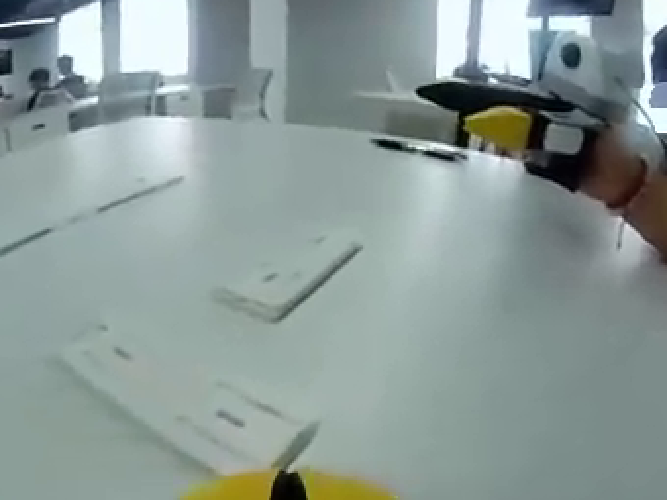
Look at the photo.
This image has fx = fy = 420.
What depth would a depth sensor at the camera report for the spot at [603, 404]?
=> 0.154 m.
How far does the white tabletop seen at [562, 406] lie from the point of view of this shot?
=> 0.154 m.
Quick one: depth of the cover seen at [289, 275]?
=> 0.241 m.
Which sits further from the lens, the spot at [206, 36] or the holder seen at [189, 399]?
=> The spot at [206, 36].
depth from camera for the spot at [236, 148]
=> 0.622 m.
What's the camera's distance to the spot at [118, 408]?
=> 0.136 m.
